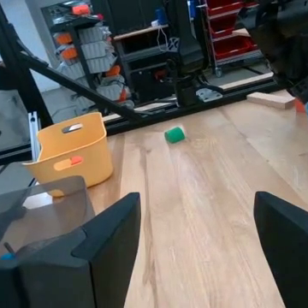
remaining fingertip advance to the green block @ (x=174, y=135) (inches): 17.2
